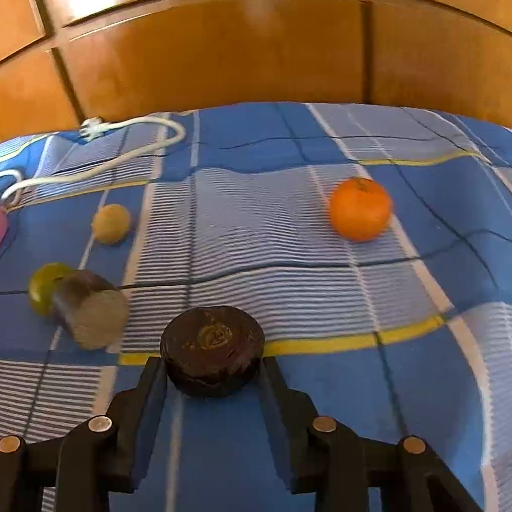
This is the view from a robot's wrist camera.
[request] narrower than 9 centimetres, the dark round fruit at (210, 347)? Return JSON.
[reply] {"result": true}
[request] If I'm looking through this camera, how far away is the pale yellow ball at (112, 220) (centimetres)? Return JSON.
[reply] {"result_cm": 20.0}
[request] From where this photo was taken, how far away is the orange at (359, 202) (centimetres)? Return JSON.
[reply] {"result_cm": 15.2}
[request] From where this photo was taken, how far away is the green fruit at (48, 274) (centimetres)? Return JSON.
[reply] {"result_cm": 15.7}
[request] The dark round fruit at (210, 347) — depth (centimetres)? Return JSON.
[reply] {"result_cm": 11.6}
